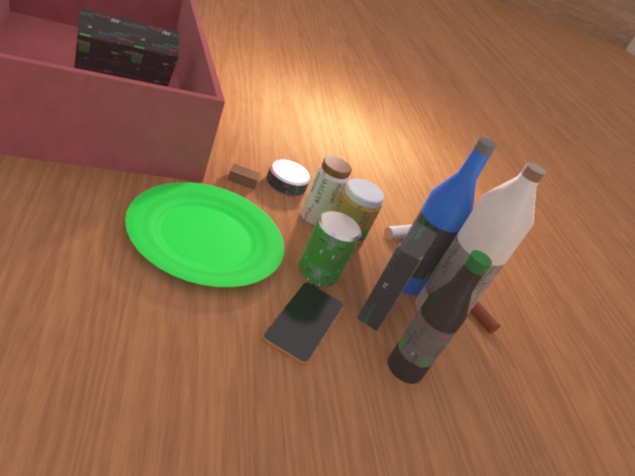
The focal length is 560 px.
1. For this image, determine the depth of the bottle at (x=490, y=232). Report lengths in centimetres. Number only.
84.6
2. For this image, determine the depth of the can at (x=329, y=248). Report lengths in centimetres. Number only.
88.4
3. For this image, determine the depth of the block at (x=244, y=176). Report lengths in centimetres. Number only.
107.6
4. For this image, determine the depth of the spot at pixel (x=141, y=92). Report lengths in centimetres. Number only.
90.4
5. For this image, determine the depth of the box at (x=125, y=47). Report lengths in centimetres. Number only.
108.1
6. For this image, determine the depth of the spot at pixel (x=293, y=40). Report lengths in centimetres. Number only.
185.4
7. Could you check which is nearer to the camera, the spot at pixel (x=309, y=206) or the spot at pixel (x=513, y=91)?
spot at pixel (x=309, y=206)
